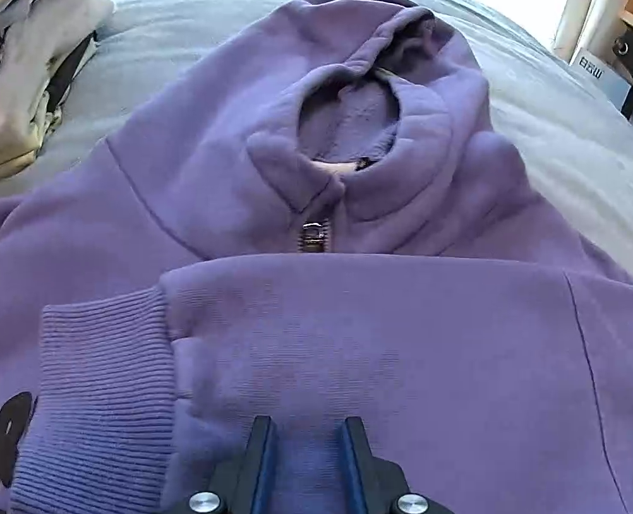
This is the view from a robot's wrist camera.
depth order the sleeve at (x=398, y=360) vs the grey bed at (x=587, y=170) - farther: grey bed
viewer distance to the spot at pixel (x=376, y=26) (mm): 265
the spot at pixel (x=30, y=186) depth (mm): 172
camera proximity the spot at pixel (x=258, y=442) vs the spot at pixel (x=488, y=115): spot at pixel (x=258, y=442)
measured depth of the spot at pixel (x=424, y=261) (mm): 159
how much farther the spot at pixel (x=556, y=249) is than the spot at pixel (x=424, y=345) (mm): 64
